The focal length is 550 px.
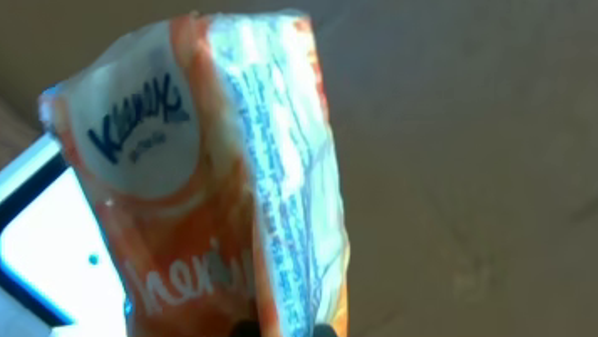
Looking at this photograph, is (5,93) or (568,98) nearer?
(568,98)

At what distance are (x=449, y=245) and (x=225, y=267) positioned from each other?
20.5cm

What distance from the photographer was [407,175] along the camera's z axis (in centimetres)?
25.8

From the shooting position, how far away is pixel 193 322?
9.5 centimetres

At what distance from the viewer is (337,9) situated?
0.226m

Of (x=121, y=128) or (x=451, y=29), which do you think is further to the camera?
(x=451, y=29)

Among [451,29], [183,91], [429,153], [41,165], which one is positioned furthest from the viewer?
[429,153]

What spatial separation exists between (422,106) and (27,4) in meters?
0.191

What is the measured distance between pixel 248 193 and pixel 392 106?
0.173 meters

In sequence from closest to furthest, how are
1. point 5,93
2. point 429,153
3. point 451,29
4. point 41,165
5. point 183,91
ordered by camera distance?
point 183,91 → point 41,165 → point 451,29 → point 429,153 → point 5,93

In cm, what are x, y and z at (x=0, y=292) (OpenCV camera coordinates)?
(-8.4, 3.5, 15.1)

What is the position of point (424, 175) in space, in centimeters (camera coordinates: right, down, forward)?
(5.9, 0.3, 25.6)

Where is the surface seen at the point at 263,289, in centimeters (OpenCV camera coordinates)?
(-0.5, 1.7, 7.8)

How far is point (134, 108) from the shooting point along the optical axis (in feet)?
0.284

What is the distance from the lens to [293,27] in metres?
0.090

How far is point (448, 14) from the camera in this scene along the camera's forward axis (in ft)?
0.714

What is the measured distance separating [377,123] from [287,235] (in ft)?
0.570

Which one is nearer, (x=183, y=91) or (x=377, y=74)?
(x=183, y=91)

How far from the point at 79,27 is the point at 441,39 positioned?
0.166 metres

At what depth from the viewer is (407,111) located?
0.242 meters

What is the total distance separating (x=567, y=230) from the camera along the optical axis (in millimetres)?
254

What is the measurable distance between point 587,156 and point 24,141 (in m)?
0.261

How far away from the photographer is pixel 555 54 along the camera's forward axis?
216 mm
